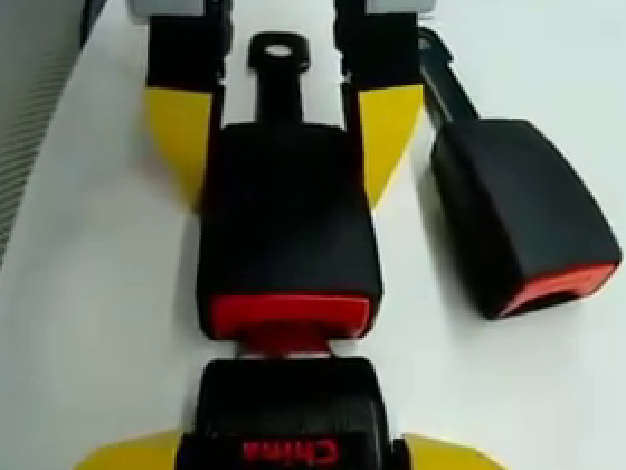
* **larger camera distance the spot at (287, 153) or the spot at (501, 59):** the spot at (501, 59)
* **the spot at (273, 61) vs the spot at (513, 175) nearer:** the spot at (513, 175)
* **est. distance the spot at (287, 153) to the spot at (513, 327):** 102 millimetres
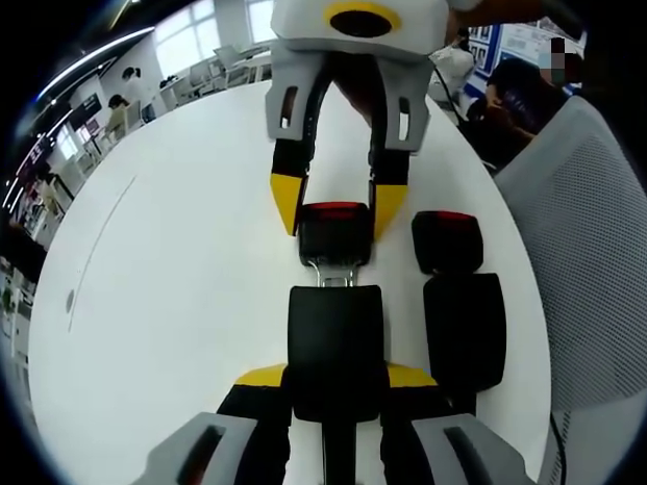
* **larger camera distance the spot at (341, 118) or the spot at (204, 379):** the spot at (341, 118)
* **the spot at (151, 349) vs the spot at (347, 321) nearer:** the spot at (347, 321)
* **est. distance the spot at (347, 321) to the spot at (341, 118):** 289 millimetres
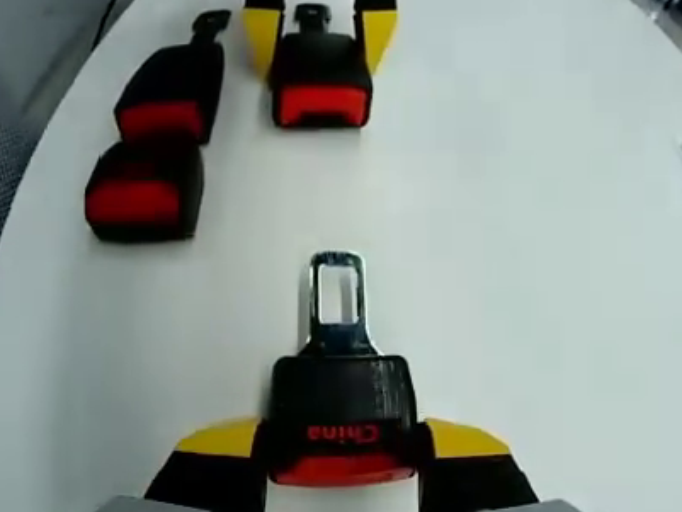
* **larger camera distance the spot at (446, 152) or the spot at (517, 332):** the spot at (446, 152)
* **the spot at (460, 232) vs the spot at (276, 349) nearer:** the spot at (276, 349)
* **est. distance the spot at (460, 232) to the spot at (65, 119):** 261 millimetres
